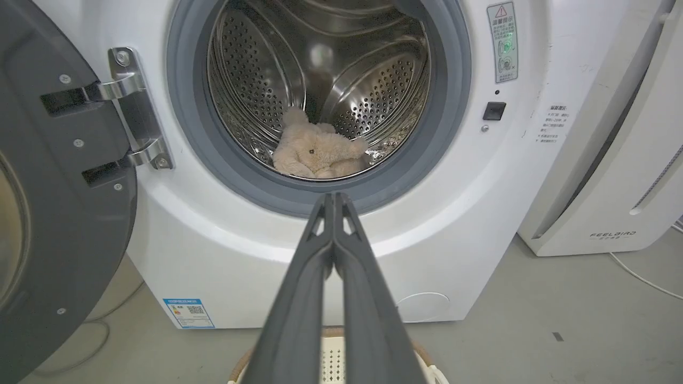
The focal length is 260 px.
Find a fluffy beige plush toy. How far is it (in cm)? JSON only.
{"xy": [316, 153], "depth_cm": 47.4}
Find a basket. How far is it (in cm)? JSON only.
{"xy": [333, 361], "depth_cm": 44.7}
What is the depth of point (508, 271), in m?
0.701
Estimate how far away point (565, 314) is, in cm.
59.8
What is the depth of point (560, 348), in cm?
53.6
